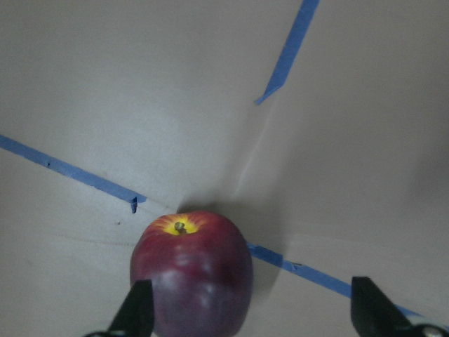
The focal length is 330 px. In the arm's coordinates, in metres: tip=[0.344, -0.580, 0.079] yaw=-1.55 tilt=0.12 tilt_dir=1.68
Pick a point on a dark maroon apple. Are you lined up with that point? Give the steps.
Dark maroon apple: at (193, 255)
Spot straight below the gripper: (255, 233)
Offset right in the picture ≈ -0.032 m
Offset up in the picture ≈ 0.006 m, after correcting for the viewing angle (in raw pixels, the point is below the landing spot)
Picture right, in the arm's axes = (cos(yaw), sin(yaw)) = (cos(-1.55), sin(-1.55)) = (0.021, -1.000)
Picture up, in the arm's axes = (-sin(yaw), cos(yaw)) = (1.000, 0.021)
Move = offset right · picture right + offset up · picture up = -0.032 · (0.021, -1.000) + 0.006 · (1.000, 0.021) = (0.005, 0.032) m
Target = tip + move = (0.344, -0.580) + (0.005, 0.032) = (0.349, -0.548) m
Distance to move = √(0.005² + 0.032²) = 0.032 m
Lined up (within 0.02 m)? 0.032 ≥ 0.02, so no
